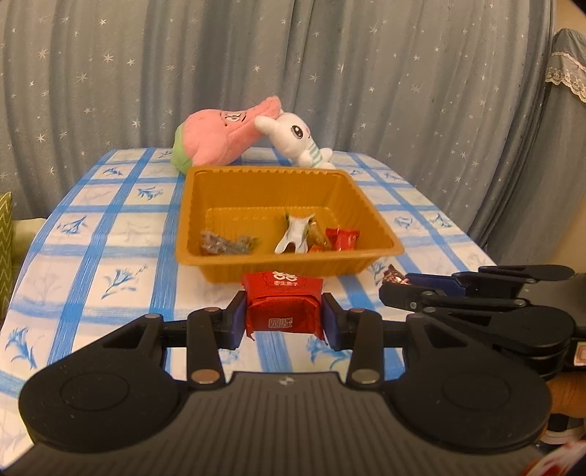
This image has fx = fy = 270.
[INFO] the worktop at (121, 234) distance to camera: 352 millimetres
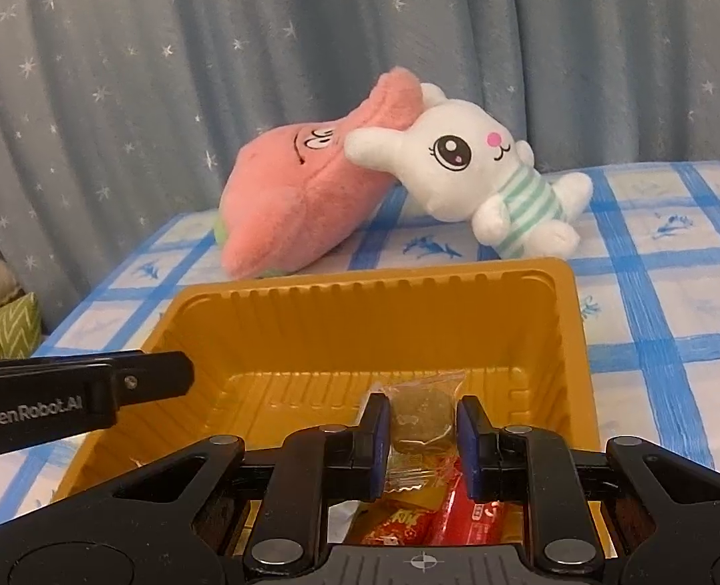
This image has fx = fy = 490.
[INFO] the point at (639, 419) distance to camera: 246 millimetres
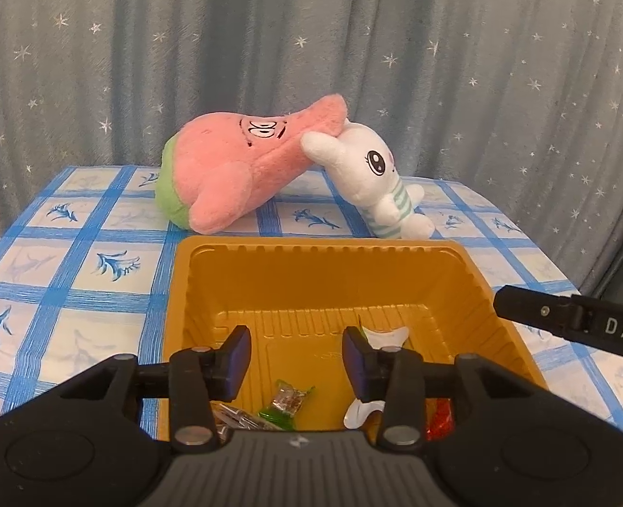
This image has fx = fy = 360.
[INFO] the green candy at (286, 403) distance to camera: 236 millimetres
